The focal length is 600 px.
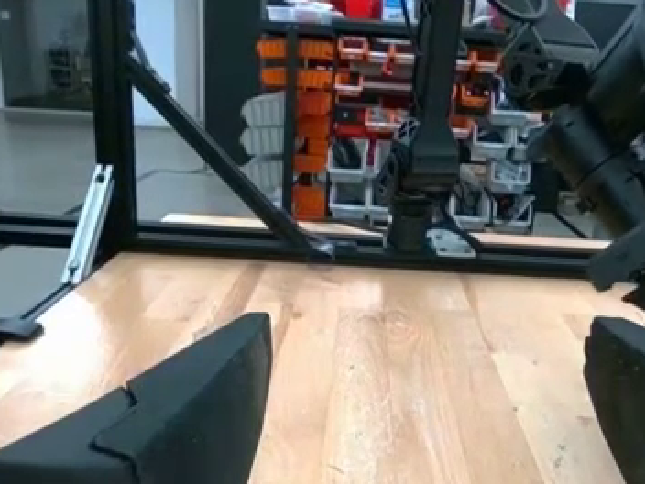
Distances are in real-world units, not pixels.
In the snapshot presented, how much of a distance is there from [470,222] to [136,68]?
178.9cm

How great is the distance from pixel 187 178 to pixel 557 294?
3.314m

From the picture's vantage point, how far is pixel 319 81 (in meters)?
2.513

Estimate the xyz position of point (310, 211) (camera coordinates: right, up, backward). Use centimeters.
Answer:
(-4.7, 13.5, -265.0)

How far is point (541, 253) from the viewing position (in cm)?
76.6

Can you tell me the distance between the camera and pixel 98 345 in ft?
1.726

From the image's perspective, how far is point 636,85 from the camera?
0.369m

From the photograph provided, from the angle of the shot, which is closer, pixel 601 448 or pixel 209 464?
pixel 209 464

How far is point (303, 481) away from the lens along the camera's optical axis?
0.366 metres

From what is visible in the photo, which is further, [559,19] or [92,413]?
[559,19]

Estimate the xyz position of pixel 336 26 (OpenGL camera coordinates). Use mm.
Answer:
(61, 889, -2437)

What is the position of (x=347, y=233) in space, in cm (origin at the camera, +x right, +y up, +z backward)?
(3.5, 1.1, -79.8)

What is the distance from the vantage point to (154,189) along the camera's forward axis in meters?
3.570

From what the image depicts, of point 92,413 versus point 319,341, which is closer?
point 92,413

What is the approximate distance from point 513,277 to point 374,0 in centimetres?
202.6

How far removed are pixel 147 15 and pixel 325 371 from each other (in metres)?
5.027

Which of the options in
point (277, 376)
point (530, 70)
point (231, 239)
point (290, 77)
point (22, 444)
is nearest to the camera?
point (22, 444)

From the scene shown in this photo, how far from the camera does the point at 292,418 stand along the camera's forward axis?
429 millimetres

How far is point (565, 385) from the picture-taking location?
48.0 centimetres

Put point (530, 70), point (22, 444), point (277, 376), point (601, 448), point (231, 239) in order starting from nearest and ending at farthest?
point (22, 444)
point (601, 448)
point (530, 70)
point (277, 376)
point (231, 239)

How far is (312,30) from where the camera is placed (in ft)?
8.212

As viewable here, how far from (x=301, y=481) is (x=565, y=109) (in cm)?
32.1

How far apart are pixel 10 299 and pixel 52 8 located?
10.735 feet
